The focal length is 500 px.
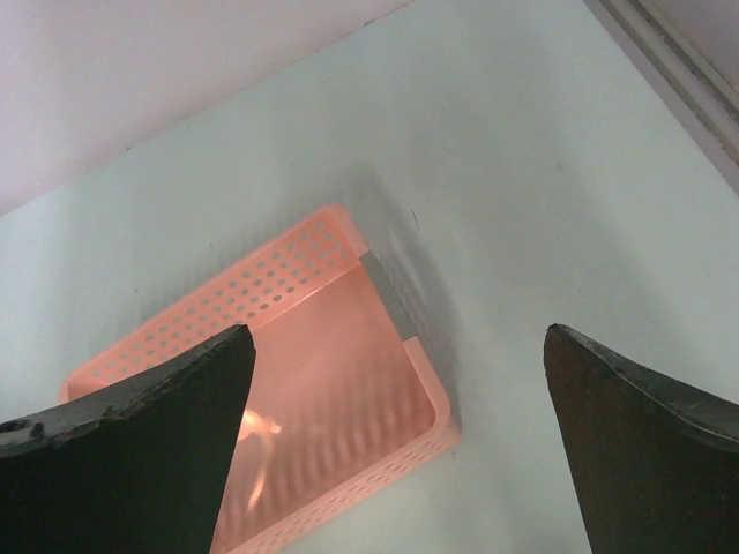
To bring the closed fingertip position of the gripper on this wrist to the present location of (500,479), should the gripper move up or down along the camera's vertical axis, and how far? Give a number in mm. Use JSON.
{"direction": "down", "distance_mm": 126}

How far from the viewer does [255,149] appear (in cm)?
60.8

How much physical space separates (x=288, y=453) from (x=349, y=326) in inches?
4.65

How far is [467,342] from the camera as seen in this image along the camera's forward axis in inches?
15.70

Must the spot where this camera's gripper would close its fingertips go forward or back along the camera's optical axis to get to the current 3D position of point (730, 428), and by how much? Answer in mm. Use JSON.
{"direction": "back", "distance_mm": 79}

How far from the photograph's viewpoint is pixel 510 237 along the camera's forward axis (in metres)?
0.42

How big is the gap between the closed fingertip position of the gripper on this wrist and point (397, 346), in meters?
0.27

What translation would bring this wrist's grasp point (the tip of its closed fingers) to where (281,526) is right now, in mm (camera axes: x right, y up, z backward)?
(-65, -142, -170)

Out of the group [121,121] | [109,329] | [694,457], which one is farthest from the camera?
[121,121]

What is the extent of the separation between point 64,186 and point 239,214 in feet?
1.12

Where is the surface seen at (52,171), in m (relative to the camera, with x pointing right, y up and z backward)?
(-0.450, 0.150, -0.730)

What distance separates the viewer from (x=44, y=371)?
1.917 feet

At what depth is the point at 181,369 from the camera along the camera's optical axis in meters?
0.11

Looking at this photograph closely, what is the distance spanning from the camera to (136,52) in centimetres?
61.9

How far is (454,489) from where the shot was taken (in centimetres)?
35.6

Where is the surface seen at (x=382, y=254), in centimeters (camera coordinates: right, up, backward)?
(1.3, 2.1, -46.8)

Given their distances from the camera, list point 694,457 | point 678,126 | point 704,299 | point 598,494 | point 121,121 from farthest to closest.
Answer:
point 121,121 → point 678,126 → point 704,299 → point 598,494 → point 694,457

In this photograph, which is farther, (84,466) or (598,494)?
(598,494)

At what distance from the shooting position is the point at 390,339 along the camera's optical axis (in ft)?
1.39

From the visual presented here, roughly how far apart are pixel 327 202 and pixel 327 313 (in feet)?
0.42

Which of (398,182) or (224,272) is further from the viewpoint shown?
(398,182)

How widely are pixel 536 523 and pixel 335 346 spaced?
0.696ft

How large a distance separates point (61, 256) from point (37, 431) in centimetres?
69.0

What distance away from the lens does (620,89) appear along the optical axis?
1.454 ft

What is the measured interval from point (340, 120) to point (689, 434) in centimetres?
54.6

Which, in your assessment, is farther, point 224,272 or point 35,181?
point 35,181

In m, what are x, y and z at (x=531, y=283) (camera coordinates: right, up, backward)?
(0.132, -0.005, -0.398)
